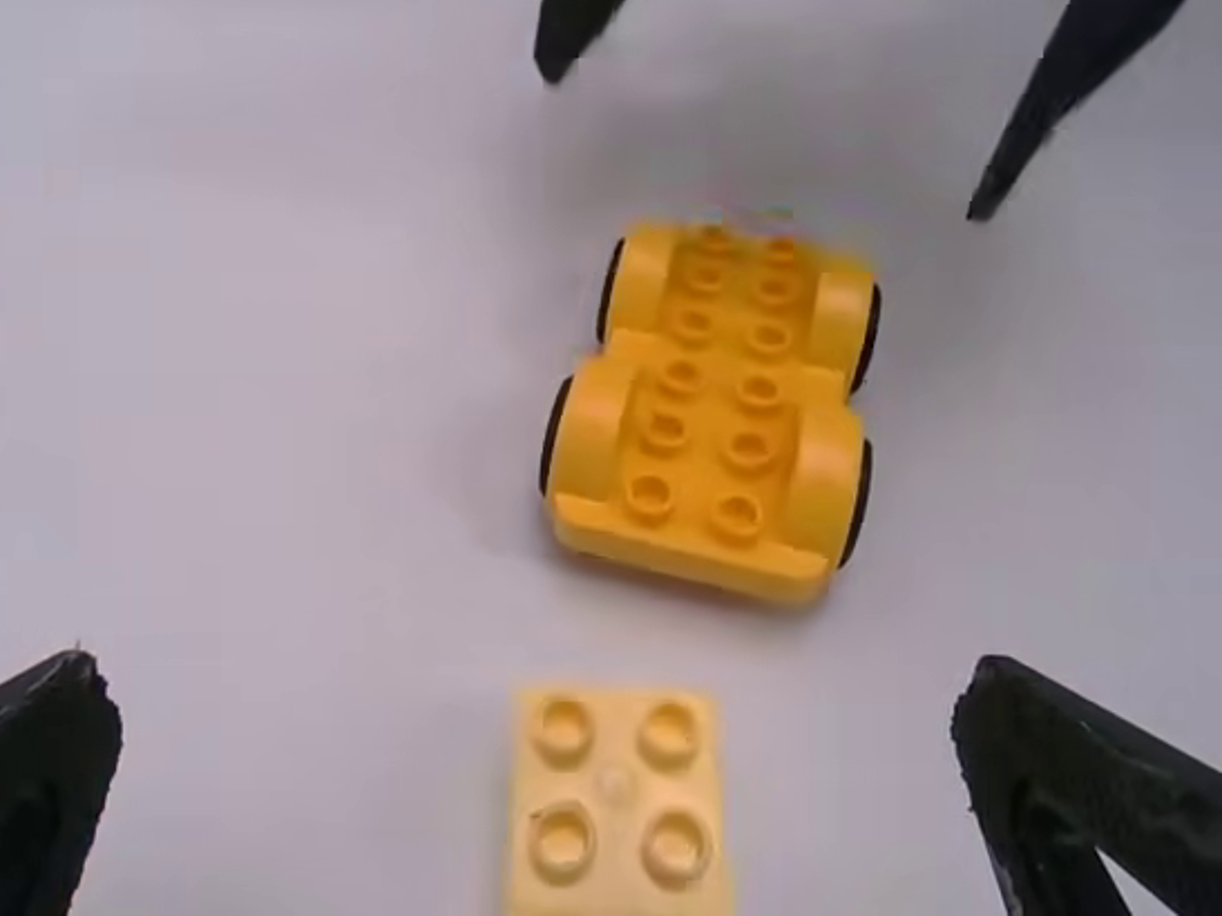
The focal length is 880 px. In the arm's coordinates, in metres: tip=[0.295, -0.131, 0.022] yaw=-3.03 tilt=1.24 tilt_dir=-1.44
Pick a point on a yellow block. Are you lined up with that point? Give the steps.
Yellow block: at (619, 776)
Where the gripper would land, going straight down: (551, 830)
Error right in the image ≈ 0.010 m
Error up in the image ≈ 0.008 m
Image right, in the arm's axes = (cos(yaw), sin(yaw)) = (cos(-3.03), sin(-3.03)) = (-0.994, -0.111)
Image up, in the arm's axes = (-sin(yaw), cos(yaw)) = (0.111, -0.994)
Move = error right * image right + error up * image up = 0.010 * (-0.994, -0.111) + 0.008 * (0.111, -0.994) = (-0.009, -0.009) m
Goal = tip + move = (0.295, -0.131) + (-0.009, -0.009) = (0.286, -0.140) m
Distance to move = sqrt((-0.009)^2 + (-0.009)^2) = 0.013 m
Lined up (within 0.02 m)? 0.013 < 0.02, so yes
